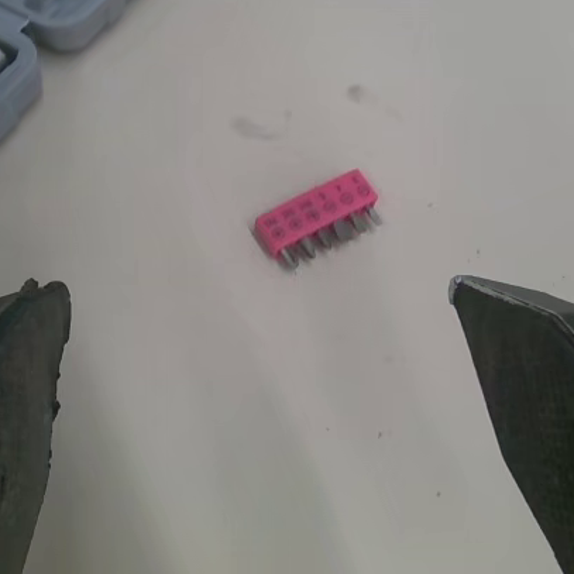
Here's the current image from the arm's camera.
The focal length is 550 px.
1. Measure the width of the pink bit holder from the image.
Approx. 2.3 centimeters
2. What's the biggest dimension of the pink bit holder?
Approx. 4.6 centimeters
